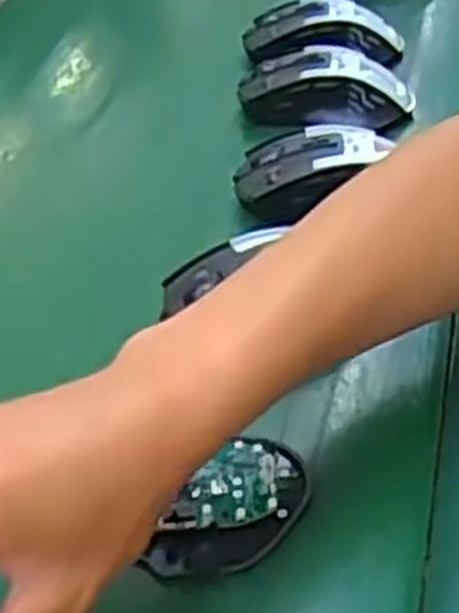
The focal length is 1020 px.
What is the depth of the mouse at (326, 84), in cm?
69.2
